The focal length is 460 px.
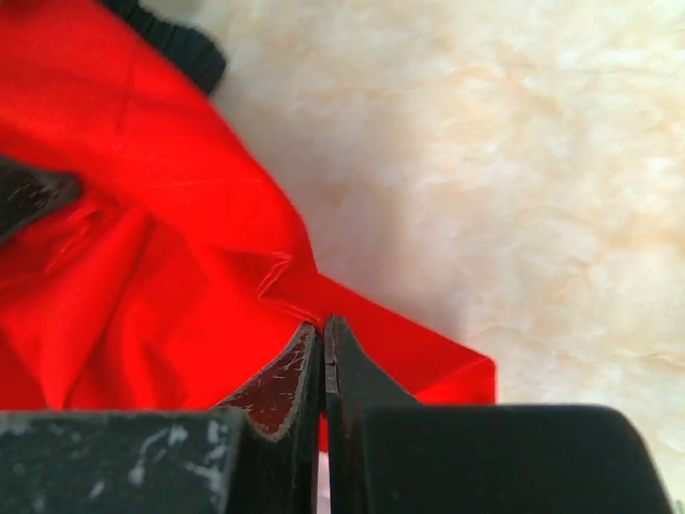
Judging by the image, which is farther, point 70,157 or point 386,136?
point 386,136

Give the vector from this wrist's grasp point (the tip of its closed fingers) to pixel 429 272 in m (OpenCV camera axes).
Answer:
(0.047, -0.014, 0.077)

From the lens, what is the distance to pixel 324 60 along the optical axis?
0.811ft

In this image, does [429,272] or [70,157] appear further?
[429,272]

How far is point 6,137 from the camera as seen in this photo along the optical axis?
0.16 meters

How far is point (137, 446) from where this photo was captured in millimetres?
31

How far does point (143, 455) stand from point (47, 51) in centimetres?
17.2

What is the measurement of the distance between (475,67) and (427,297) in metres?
0.12

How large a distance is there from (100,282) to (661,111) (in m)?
0.28

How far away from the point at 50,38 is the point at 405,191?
15.7cm

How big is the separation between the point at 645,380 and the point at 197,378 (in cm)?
20.6

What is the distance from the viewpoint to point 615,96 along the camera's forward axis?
0.23 metres

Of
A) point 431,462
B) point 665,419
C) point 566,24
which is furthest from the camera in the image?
point 566,24

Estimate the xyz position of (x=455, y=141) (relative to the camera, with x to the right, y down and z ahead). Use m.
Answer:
(0.056, -0.058, 0.232)

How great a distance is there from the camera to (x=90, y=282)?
0.698ft

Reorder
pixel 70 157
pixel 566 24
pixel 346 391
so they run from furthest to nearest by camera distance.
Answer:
1. pixel 566 24
2. pixel 70 157
3. pixel 346 391

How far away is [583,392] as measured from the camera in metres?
0.21

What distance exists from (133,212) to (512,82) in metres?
0.20

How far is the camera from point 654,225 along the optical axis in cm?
21.5

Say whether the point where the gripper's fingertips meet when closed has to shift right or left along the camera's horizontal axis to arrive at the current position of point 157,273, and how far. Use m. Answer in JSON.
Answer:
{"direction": "left", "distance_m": 0.085}

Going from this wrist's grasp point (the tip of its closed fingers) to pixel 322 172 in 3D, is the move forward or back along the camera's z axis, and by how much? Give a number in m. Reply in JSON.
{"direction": "forward", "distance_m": 0.090}

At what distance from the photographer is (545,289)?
21.8 cm

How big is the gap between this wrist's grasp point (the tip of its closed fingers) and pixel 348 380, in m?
0.06

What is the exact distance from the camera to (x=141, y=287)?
224 mm

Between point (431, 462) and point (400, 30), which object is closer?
point (431, 462)

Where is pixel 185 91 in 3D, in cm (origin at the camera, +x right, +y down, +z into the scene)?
(-5.5, -5.8, 16.2)

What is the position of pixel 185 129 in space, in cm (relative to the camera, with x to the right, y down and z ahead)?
(-5.4, -4.4, 15.8)
